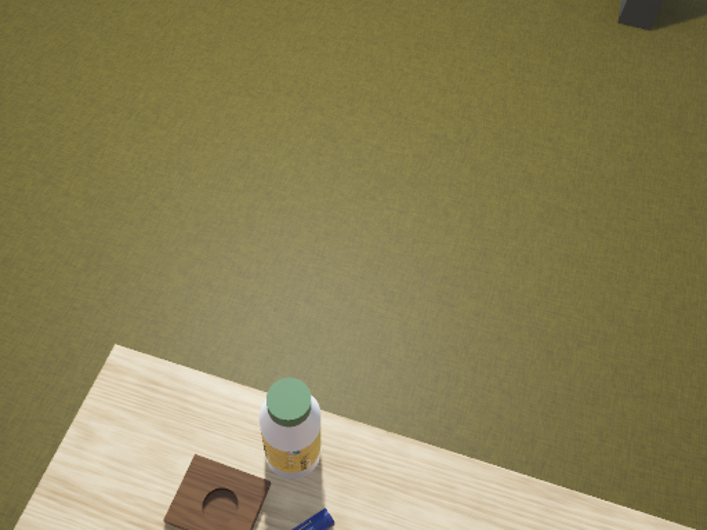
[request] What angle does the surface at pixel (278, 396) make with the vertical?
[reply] 90 deg
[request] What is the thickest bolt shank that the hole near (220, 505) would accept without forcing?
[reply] 2.7 centimeters
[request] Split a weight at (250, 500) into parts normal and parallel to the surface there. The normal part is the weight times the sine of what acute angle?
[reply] 90 deg
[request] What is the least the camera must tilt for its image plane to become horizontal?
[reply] 33 deg
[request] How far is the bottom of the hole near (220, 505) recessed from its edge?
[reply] 0.6 centimeters
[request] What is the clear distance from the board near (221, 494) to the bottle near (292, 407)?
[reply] 0.8 centimeters
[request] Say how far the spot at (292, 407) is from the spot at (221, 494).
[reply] 12.1 centimeters
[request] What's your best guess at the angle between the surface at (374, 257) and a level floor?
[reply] 0 deg
